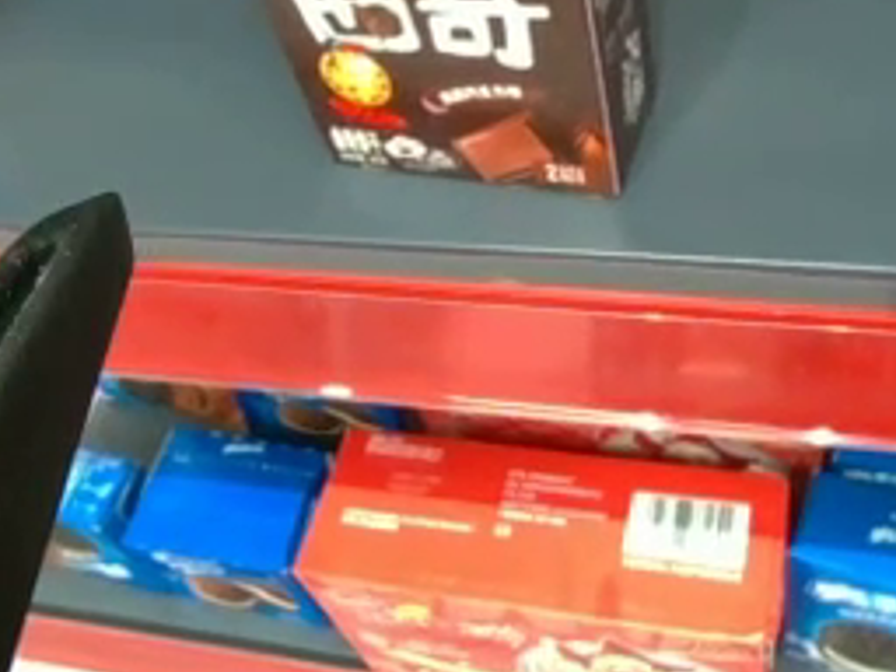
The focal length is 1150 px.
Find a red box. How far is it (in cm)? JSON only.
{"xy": [526, 575], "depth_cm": 55.2}
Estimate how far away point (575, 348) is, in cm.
31.2
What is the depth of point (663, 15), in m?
0.360
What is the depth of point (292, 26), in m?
0.304
